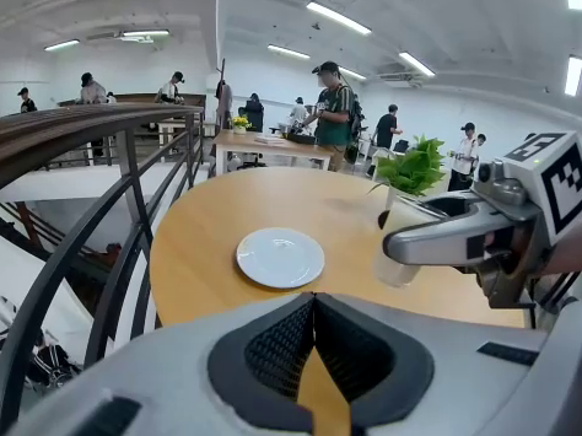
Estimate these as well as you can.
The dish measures 6 inches across.
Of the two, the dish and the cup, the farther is the dish.
